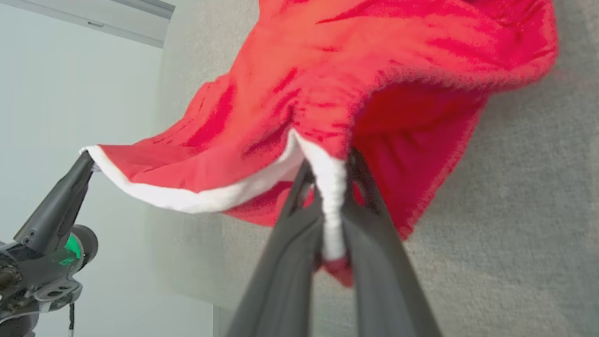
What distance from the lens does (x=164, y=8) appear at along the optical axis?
3.668 ft

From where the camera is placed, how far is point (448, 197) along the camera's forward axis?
165 mm

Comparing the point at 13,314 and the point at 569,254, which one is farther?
the point at 13,314

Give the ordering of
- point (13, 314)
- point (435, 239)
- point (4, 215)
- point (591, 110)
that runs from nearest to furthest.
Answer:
point (591, 110) → point (435, 239) → point (13, 314) → point (4, 215)

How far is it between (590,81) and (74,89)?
1.073m

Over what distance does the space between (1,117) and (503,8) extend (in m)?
1.018

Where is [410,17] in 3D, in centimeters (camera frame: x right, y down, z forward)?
(4.7, -6.4, 15.3)

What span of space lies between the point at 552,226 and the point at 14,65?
3.571ft

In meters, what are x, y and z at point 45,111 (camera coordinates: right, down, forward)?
(-0.602, -0.134, 0.891)

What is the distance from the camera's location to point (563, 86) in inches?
4.95

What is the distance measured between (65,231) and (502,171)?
13.30 inches

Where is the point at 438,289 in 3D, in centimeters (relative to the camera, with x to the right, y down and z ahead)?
(6.3, 5.5, 17.4)

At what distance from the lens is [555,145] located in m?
0.129

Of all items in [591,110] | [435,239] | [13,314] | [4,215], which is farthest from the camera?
[4,215]

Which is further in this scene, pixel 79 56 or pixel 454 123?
pixel 79 56

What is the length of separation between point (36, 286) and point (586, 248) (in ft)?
1.218

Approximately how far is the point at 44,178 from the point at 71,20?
16.83 inches

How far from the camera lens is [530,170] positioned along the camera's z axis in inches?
5.41

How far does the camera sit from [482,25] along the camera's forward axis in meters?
0.134

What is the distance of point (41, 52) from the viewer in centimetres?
91.0

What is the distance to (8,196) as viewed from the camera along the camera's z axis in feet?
2.673

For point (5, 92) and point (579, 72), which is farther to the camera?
point (5, 92)

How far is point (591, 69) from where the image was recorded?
11.8 cm
